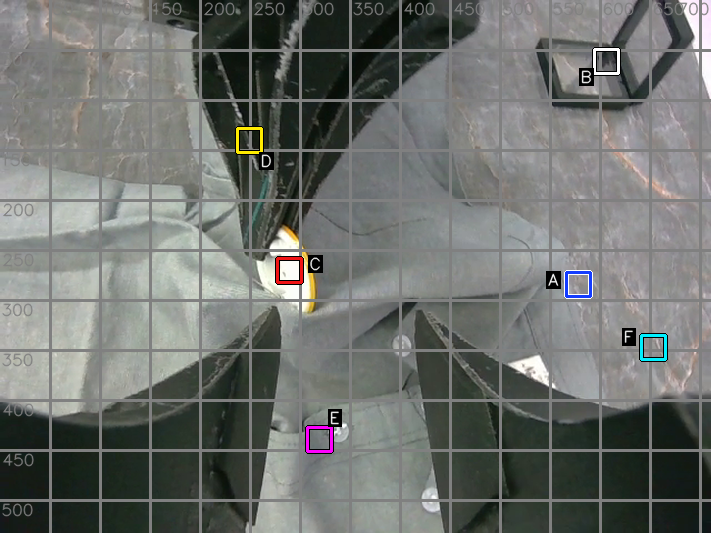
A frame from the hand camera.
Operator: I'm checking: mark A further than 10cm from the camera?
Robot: Yes
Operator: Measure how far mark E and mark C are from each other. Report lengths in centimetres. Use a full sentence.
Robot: The distance of mark E from mark C is about 11.4cm.
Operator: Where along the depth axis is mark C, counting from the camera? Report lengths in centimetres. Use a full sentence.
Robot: The picture puts mark C at a depth of 17.7cm.
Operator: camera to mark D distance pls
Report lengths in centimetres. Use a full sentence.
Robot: Mark D sits 16.1cm from the camera.
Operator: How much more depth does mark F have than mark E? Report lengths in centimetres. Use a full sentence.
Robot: The depth of mark F minus the depth of mark E comes out to 5.2cm.
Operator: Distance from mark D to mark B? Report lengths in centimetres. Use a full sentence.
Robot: distance from mark B to mark D is roughly 37.5cm
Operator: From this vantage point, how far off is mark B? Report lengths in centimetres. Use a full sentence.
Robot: In this image, the depth of mark B is roughly 38.6cm.
